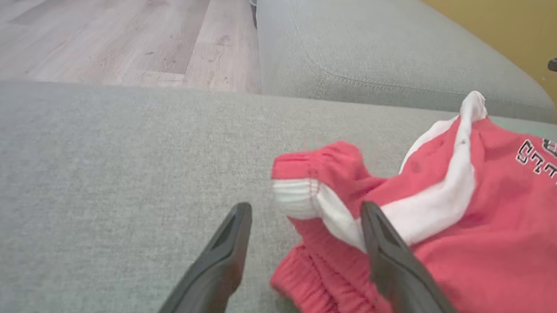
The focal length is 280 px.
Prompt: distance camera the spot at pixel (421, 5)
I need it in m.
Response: 0.87 m.

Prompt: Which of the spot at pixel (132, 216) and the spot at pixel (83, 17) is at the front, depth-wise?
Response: The spot at pixel (132, 216).

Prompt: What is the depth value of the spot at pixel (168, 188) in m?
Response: 0.16 m.

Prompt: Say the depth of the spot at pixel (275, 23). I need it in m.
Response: 0.72 m.

